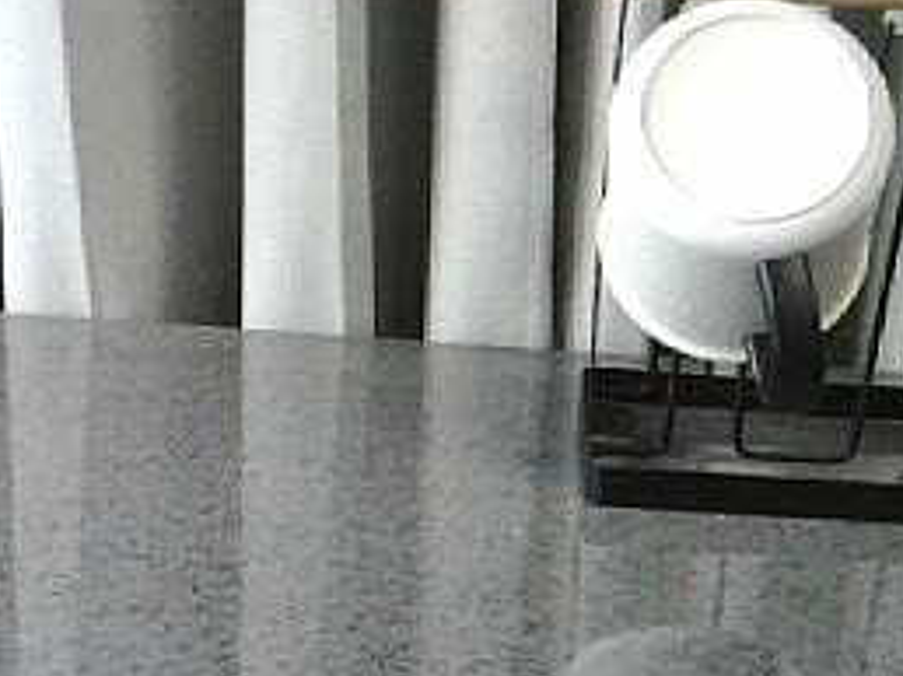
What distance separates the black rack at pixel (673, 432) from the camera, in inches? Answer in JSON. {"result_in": 25}
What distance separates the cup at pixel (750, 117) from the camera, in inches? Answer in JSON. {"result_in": 20}
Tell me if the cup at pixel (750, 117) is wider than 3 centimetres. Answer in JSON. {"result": true}
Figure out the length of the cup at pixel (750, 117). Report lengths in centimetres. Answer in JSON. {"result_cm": 11}
